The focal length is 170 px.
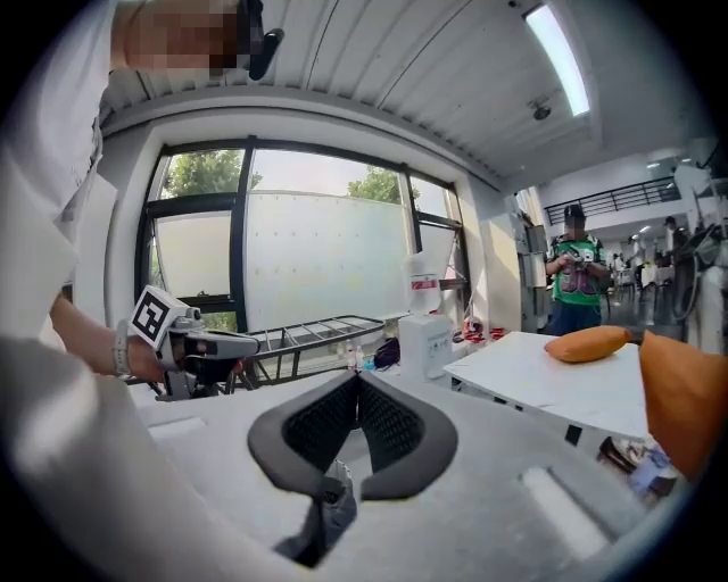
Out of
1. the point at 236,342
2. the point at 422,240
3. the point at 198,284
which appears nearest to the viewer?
the point at 236,342

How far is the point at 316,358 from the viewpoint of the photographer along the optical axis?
1462 mm

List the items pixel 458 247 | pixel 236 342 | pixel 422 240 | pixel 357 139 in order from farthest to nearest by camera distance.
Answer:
1. pixel 458 247
2. pixel 422 240
3. pixel 357 139
4. pixel 236 342

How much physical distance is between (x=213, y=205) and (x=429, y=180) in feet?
8.164

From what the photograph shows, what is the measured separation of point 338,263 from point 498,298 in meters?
1.937

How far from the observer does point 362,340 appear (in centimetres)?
161.3

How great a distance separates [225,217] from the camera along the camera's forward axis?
118.9cm

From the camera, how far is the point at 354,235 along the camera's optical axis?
1.603 m

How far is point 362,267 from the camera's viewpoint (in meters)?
1.626

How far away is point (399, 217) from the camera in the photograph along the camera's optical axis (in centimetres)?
183.2

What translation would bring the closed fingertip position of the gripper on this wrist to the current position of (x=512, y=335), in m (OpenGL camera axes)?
(0.922, -0.231, -0.698)

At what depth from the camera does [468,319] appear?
199.8 cm

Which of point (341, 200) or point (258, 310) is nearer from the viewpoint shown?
point (258, 310)

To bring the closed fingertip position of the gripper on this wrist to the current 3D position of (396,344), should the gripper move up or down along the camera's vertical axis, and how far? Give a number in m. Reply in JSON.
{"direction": "down", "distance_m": 0.492}

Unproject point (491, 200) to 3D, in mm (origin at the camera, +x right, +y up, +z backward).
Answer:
(2175, 1434, -2216)

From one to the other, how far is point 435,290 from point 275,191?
1549 millimetres

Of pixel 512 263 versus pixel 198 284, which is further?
pixel 512 263

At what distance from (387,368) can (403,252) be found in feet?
3.917

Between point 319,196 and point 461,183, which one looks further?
point 461,183

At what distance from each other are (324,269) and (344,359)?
2.793 feet

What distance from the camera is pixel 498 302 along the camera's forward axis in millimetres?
1761

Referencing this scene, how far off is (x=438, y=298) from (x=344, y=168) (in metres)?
1.563

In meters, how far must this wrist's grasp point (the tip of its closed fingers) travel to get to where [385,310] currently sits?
1.644

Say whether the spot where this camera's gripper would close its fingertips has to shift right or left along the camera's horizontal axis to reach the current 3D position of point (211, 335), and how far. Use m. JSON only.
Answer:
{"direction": "left", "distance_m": 0.194}

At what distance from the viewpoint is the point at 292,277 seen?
1.374 m

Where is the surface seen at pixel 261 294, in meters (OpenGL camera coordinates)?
(-0.779, -0.053, -1.270)

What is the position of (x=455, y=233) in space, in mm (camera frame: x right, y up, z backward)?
(1391, 787, -2220)
